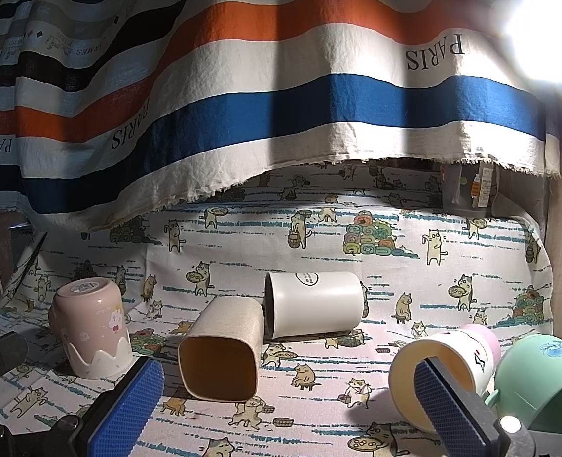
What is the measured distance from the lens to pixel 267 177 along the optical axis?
0.59 m

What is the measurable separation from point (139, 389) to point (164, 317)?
14.30 inches

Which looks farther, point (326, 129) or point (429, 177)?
point (429, 177)

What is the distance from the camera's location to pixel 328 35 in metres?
0.33

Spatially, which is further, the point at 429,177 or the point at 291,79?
the point at 429,177

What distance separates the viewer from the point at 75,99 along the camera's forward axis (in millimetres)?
460

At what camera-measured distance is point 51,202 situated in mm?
413

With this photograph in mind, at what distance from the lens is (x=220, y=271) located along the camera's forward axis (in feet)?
1.47

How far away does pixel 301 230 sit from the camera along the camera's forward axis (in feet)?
1.41

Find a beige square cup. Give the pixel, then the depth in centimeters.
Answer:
(223,353), 23.1 centimeters

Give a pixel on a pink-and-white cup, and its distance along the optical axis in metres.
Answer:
(465, 351), 0.172 metres

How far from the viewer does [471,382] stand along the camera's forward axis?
155mm

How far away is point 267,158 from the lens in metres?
0.39

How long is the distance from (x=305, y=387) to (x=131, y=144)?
39.7 cm

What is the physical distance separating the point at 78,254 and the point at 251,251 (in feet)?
1.15

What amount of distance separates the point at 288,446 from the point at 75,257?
51.7 centimetres

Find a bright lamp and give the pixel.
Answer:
(556, 26)

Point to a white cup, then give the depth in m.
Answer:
(314, 302), 0.334 m

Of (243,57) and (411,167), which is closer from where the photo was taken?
(243,57)

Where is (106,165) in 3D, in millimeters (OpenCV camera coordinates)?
(-279, -110, 426)

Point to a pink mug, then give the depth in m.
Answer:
[93, 332], 0.247 m

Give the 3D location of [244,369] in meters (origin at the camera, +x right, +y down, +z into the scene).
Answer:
(-0.031, 0.116, 0.231)

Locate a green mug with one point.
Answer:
(553, 384)
